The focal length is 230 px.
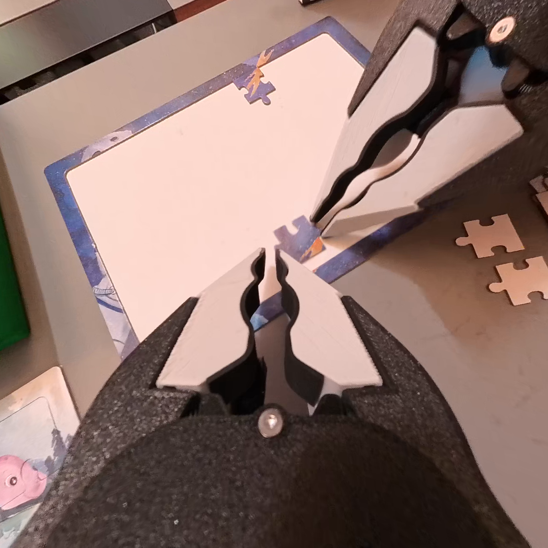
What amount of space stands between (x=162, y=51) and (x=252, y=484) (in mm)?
335

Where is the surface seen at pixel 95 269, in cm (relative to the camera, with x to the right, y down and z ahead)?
(-13.7, -0.4, 17.6)

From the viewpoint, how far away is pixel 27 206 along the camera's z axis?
194 millimetres

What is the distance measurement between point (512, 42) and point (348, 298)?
104 mm

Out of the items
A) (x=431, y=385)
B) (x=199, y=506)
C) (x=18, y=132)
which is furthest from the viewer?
(x=18, y=132)

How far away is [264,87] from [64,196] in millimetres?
197

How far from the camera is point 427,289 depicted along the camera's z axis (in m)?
0.16

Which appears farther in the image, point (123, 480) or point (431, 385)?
point (431, 385)

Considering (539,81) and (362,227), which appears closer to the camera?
(539,81)

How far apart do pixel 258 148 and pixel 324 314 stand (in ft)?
0.54

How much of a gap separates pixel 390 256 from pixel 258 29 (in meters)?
0.26

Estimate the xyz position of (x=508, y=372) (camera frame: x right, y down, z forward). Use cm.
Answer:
(14.4, 6.0, 14.1)

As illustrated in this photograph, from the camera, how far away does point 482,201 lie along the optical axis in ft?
0.55

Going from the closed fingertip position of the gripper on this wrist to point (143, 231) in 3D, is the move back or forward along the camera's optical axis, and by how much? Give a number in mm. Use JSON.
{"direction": "forward", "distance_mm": 29}

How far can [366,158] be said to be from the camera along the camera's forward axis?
129 mm

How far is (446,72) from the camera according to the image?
4.11 inches

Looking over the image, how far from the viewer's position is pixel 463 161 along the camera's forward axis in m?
0.10

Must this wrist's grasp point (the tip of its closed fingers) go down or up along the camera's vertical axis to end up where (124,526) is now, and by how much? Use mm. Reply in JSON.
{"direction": "down", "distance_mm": 56}

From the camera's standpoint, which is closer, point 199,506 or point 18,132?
point 199,506

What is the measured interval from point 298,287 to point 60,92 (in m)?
0.31

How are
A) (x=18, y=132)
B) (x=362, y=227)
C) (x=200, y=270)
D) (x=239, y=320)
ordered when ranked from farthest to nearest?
(x=18, y=132), (x=200, y=270), (x=362, y=227), (x=239, y=320)

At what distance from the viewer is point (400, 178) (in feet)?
0.38

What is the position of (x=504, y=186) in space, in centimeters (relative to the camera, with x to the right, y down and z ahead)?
(17.0, -6.5, 16.9)

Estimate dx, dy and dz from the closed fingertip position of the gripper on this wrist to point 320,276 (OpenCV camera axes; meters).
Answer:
(0.033, 0.016, 0.011)

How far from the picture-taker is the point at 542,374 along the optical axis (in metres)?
0.14

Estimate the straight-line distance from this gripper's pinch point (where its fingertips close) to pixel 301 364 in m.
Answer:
0.09

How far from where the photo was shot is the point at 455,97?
113 mm
